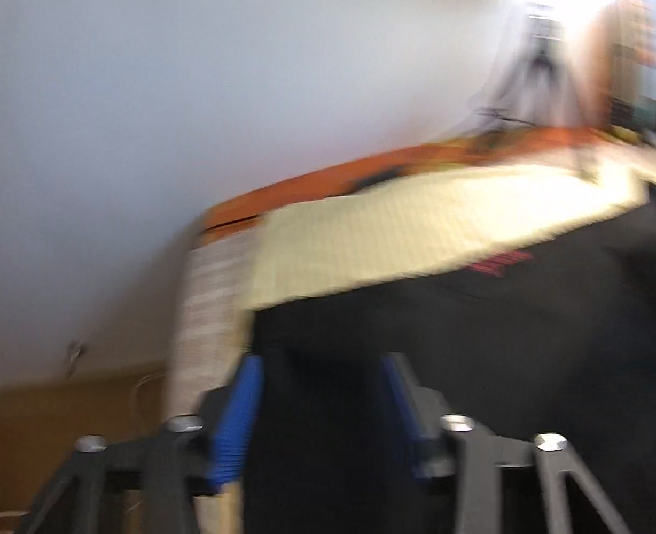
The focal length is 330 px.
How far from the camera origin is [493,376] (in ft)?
0.588

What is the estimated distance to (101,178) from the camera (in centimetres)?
34.9

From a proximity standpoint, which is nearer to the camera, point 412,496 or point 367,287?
point 412,496

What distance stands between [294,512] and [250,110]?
1.238 feet

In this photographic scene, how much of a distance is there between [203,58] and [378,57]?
191mm

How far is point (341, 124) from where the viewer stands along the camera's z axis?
0.365 meters

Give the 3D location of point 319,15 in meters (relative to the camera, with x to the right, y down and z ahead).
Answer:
(-0.007, -0.262, 0.269)

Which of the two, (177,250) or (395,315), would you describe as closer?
(395,315)

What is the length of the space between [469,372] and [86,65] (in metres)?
0.472

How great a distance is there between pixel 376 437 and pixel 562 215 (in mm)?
278

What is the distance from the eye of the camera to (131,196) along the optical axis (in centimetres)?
37.9

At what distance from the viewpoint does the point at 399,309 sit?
0.236 metres

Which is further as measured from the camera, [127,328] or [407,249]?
[127,328]

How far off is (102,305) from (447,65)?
0.677 m

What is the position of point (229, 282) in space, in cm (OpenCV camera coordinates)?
(-9.8, 1.5, 31.8)

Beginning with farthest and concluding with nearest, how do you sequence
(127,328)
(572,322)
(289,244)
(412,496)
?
(127,328)
(289,244)
(572,322)
(412,496)

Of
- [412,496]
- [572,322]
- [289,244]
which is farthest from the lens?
[289,244]

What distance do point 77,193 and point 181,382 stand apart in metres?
0.317

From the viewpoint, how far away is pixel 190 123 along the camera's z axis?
33.1 cm

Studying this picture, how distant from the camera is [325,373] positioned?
0.214 meters

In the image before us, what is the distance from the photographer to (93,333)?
1.854 feet

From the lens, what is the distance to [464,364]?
188mm

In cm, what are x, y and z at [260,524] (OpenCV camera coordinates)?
(-4.2, 16.3, 15.8)
